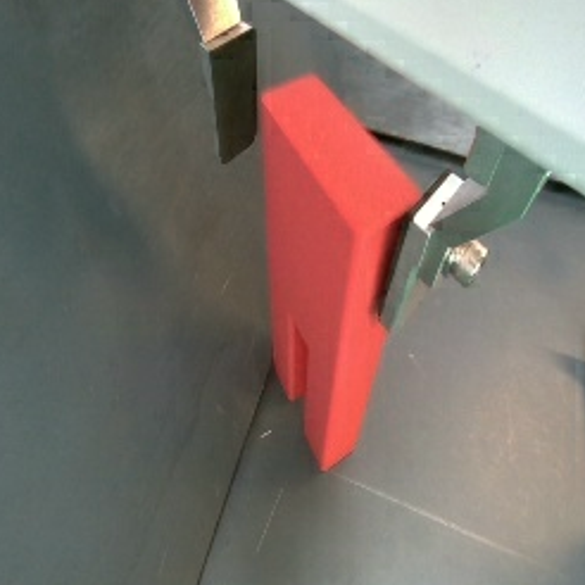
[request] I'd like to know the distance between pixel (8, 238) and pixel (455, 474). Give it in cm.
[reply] around 24.8 cm
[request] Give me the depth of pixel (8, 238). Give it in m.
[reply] around 0.148 m
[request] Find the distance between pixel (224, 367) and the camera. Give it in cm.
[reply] around 22.0 cm
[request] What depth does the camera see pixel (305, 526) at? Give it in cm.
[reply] around 20.9 cm
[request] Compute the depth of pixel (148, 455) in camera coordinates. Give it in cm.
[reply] around 17.9 cm
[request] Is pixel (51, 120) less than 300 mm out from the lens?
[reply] yes
